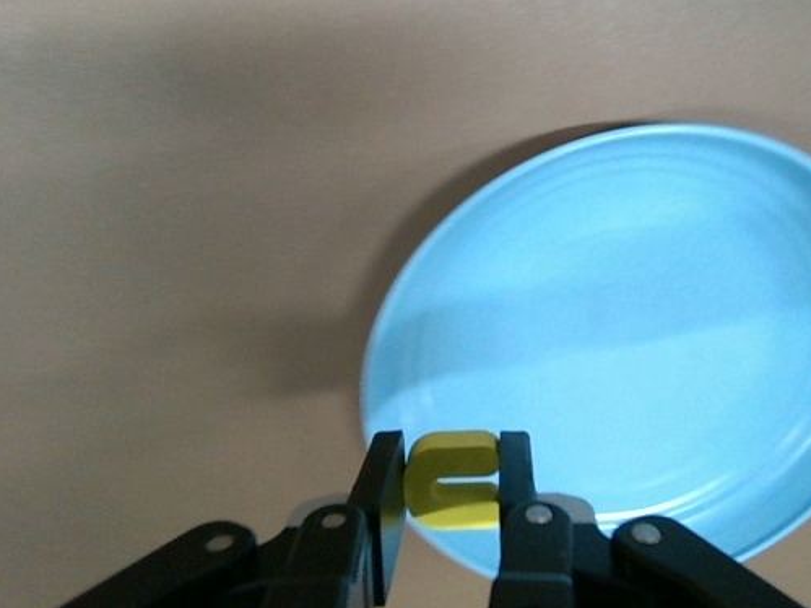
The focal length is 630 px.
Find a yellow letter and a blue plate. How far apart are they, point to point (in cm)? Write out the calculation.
Yellow letter: at (451, 469), depth ≈ 14.2 cm
Blue plate: at (670, 329), depth ≈ 23.9 cm
Difference across the image ≈ 7.9 cm
Depth difference = 23.9 − 14.2 = 9.7 cm
Total distance = √(difference across the image² + depth difference²) = √(7.9² + 9.7²) = 12.5 cm
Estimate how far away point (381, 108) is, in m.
0.203
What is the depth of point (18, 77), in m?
0.189
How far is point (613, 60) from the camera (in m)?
0.205
